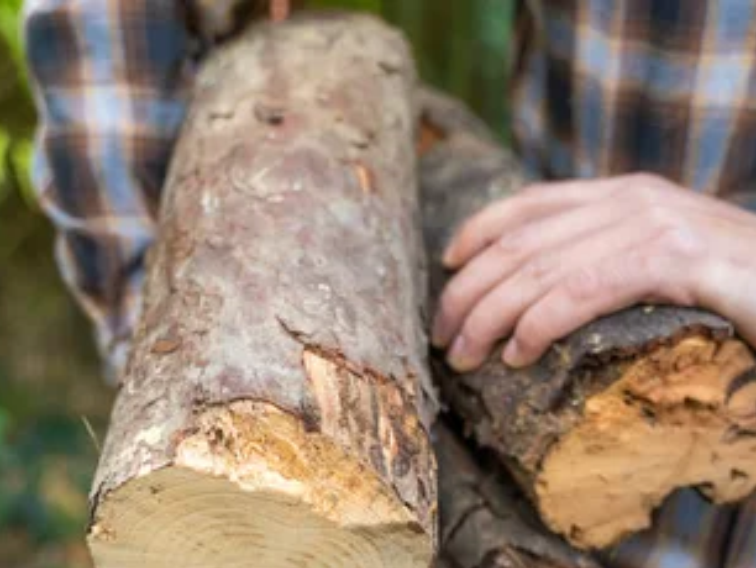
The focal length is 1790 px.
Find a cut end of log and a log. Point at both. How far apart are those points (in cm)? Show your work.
Cut end of log: at (263, 539), depth ≈ 69.0 cm
Log: at (277, 356), depth ≈ 69.5 cm
Difference in the image plane ≈ 7.1 cm
Depth difference = 69.5 - 69.0 = 0.5 cm
Total distance = √(difference in the image plane² + depth difference²) = √(7.1² + 0.5²) = 7.1 cm
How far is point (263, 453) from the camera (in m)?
0.667
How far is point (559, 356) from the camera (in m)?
0.777
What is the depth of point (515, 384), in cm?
79.1
